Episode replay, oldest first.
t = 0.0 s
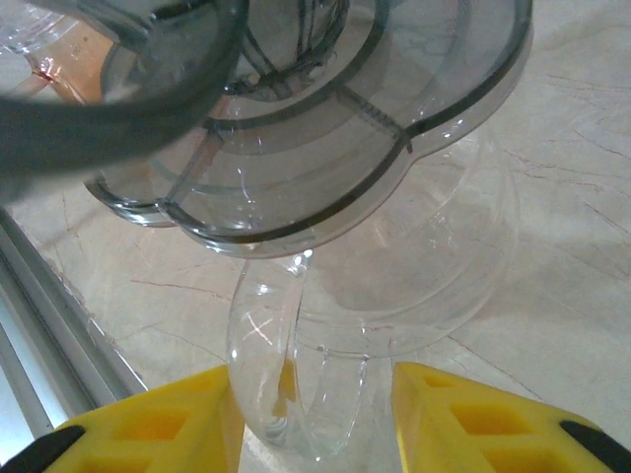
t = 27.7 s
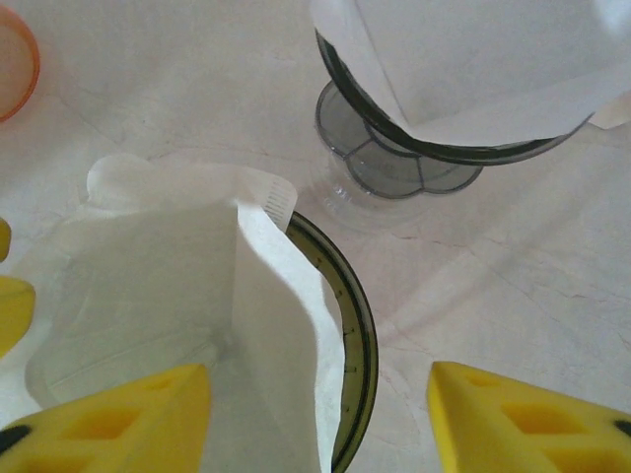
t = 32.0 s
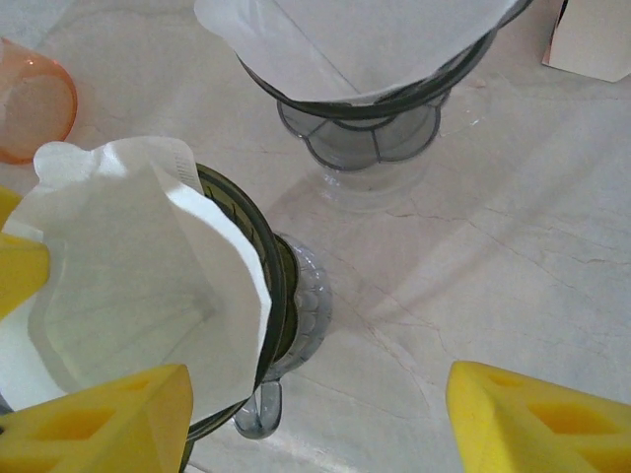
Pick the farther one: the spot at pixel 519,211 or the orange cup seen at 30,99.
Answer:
The orange cup seen at 30,99.
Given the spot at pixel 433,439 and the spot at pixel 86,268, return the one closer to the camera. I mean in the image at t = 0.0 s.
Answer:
The spot at pixel 433,439.
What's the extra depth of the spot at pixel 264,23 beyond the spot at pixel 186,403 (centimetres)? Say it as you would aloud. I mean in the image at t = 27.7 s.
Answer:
Twenty-three centimetres.
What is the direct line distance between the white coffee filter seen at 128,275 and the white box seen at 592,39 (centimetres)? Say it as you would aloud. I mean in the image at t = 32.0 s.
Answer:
Thirty-three centimetres.
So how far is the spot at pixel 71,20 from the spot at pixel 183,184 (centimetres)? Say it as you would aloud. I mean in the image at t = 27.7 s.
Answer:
Thirty centimetres.
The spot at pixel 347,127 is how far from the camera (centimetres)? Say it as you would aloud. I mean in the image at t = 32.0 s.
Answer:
Twenty-one centimetres.
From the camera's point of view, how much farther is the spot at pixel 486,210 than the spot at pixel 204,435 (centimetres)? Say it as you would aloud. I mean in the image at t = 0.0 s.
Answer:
Nine centimetres.
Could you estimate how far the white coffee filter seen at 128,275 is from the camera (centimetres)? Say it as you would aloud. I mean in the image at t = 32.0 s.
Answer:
Seventeen centimetres.
